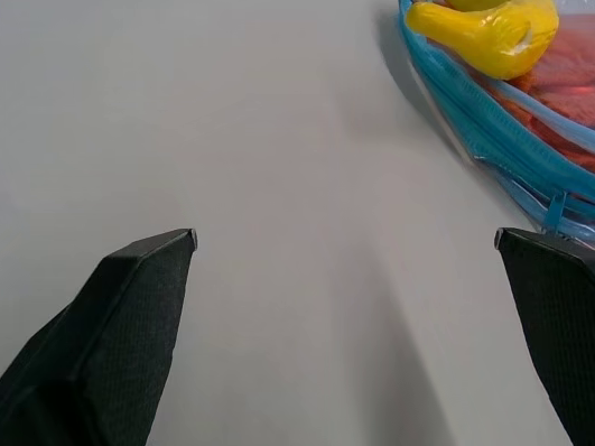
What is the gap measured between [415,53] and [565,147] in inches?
3.84

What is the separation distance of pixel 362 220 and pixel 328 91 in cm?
9.0

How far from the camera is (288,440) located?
114 millimetres

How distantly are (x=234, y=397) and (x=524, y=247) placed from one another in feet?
0.27

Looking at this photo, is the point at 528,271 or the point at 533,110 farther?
the point at 533,110

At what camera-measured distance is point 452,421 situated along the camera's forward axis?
12.3 cm

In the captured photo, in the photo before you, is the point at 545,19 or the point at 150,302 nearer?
the point at 150,302

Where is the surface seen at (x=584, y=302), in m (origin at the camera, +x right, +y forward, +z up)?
(0.045, 0.068, -0.012)

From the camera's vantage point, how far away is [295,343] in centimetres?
13.4

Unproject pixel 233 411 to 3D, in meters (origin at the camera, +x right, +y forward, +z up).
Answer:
(-0.016, 0.116, -0.049)

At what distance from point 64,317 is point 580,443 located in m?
0.08

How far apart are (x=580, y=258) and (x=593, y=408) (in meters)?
0.02

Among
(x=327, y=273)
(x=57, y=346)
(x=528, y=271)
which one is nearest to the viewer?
(x=57, y=346)

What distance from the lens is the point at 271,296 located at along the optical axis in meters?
0.14

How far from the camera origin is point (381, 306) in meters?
0.15

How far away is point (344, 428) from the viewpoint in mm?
119

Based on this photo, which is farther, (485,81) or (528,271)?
(485,81)

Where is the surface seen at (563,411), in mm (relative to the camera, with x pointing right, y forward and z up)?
(45, 73, -32)

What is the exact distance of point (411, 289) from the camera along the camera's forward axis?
155 mm

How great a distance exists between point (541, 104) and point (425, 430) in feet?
0.45

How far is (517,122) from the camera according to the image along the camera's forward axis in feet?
0.60

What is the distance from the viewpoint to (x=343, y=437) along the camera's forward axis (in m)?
0.12

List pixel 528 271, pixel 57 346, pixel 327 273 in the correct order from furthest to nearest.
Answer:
pixel 327 273 > pixel 528 271 > pixel 57 346
